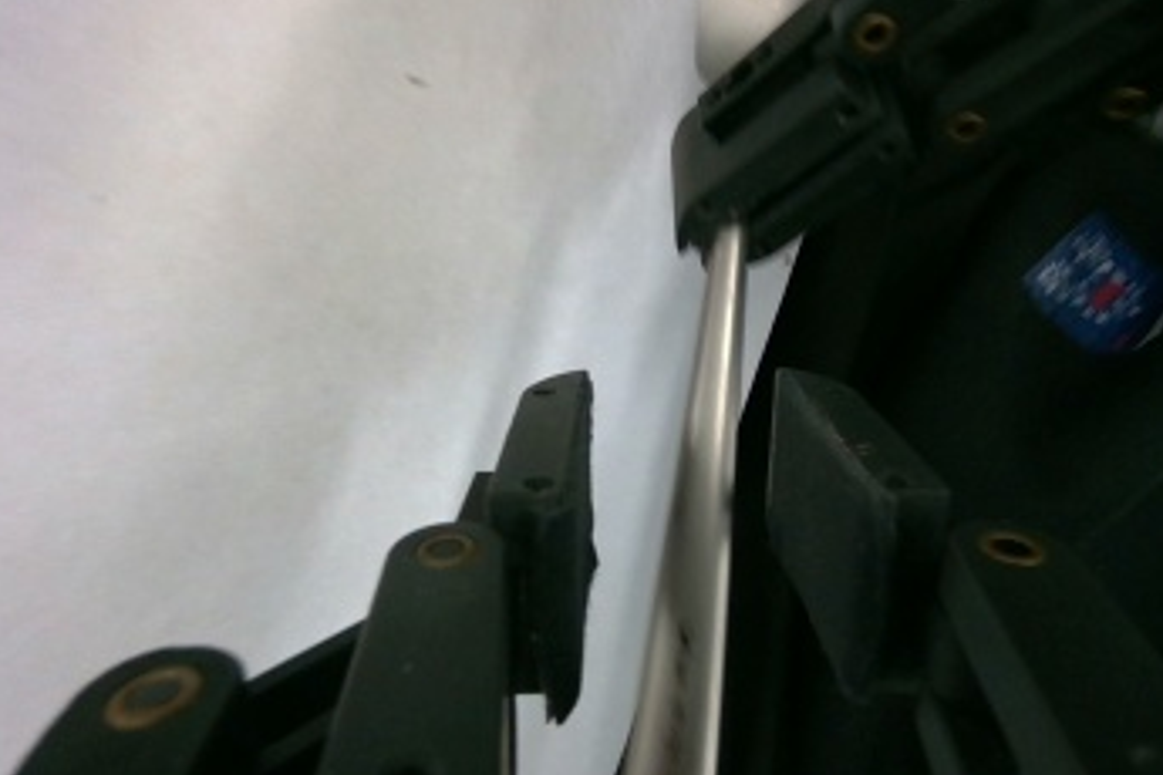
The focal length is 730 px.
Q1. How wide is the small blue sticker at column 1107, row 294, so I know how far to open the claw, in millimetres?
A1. 37

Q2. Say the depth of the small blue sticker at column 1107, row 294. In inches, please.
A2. 8.5

